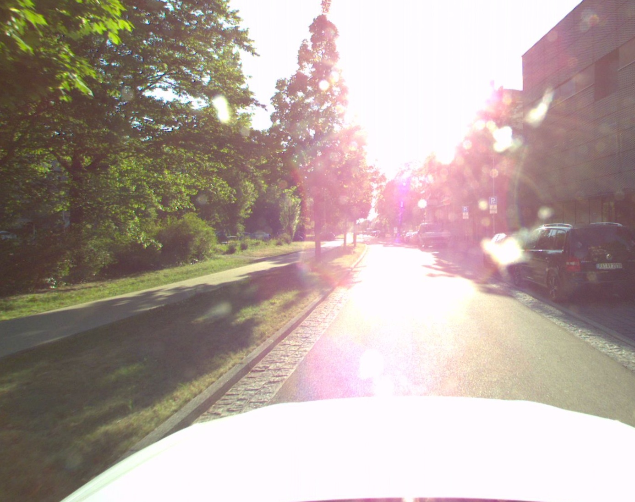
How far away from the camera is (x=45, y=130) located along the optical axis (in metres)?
3.93

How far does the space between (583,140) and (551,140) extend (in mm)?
4120

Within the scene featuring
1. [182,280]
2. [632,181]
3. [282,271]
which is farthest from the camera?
[632,181]

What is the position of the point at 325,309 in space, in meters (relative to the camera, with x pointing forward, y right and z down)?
(10.03, 0.25, 1.26)

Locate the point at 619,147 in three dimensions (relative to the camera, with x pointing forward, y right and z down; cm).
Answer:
(2111, 1620, -545)

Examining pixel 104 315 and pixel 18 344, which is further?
pixel 104 315

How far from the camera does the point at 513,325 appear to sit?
7.28 m

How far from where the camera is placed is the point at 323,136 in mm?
20020

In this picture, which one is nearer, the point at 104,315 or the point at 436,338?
the point at 436,338

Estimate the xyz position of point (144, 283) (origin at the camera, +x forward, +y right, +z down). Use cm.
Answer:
(1517, -522, 95)

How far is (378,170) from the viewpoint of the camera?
27.6 meters

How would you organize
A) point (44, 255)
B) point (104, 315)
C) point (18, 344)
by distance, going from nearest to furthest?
point (18, 344)
point (104, 315)
point (44, 255)

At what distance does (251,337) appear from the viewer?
24.2 ft

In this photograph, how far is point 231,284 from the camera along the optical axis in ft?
46.8

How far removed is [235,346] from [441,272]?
35.4ft

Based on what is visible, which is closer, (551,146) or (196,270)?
(196,270)

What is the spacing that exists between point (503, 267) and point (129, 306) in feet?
34.9

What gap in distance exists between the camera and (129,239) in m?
14.5

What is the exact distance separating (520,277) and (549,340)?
531cm

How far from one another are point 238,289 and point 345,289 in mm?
2983

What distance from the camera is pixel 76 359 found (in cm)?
663

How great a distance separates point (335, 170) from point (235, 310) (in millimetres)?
8966

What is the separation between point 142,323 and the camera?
28.7 ft
